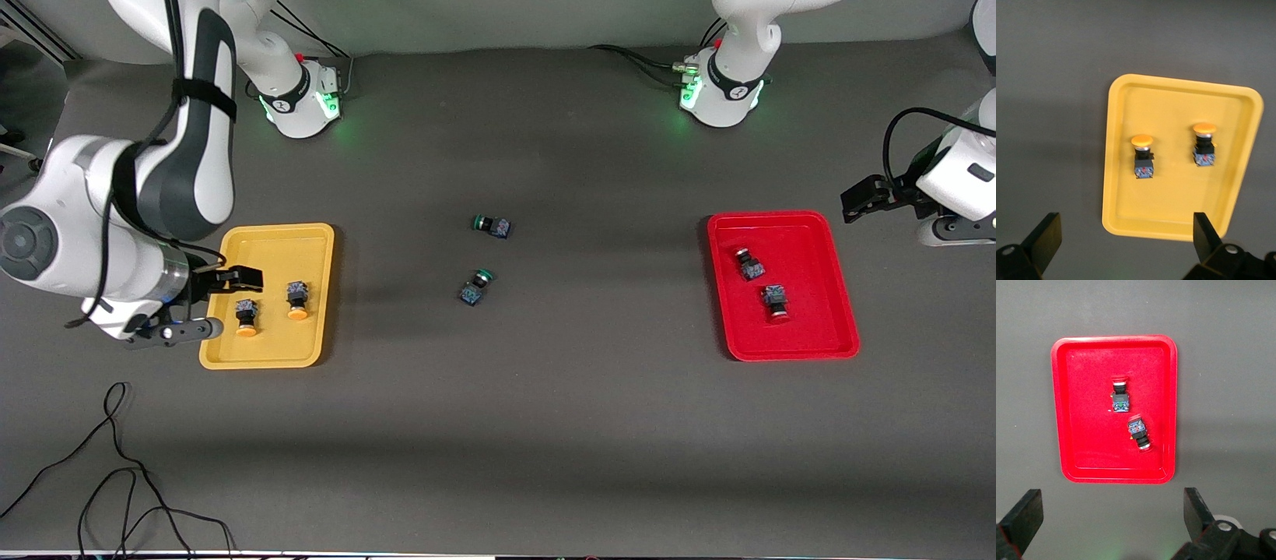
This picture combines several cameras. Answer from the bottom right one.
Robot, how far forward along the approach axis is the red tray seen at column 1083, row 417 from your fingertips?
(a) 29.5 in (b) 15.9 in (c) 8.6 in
b
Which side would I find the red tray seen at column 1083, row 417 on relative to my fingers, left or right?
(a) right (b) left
b
